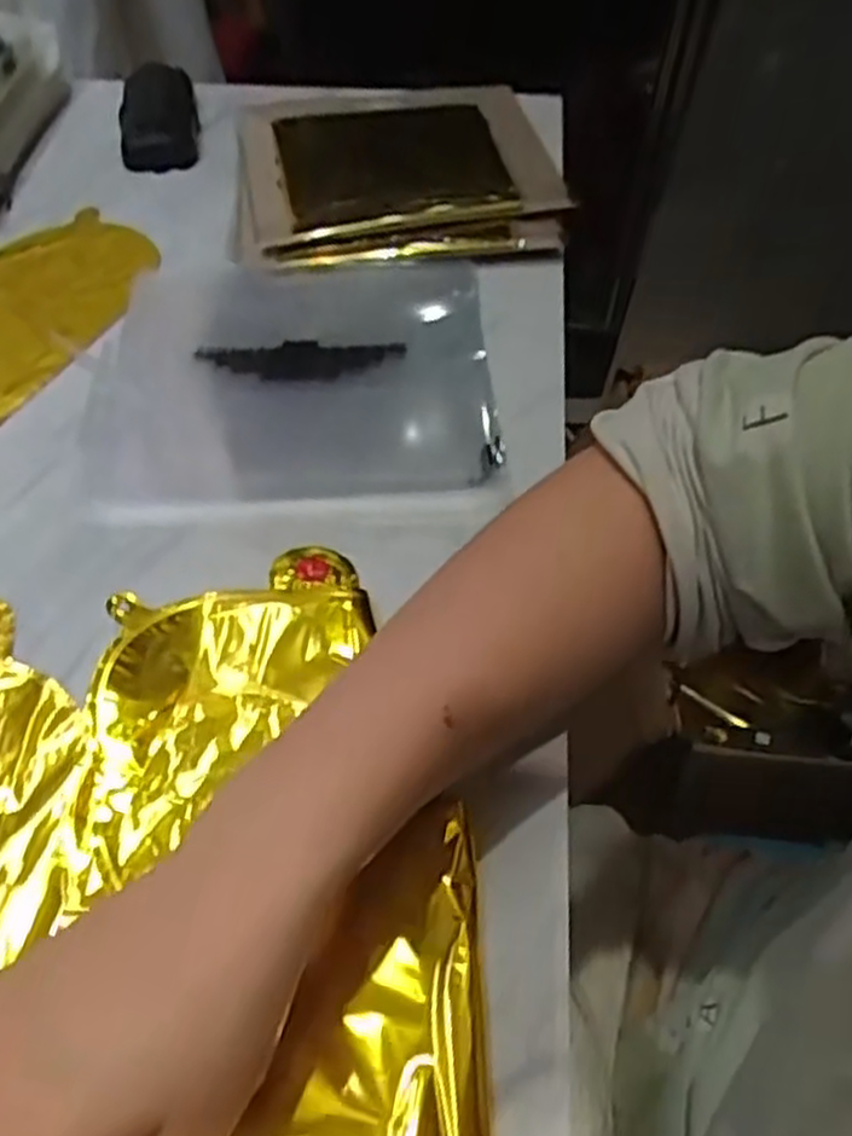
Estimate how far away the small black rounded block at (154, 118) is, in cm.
62.6
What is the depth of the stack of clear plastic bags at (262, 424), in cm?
48.9
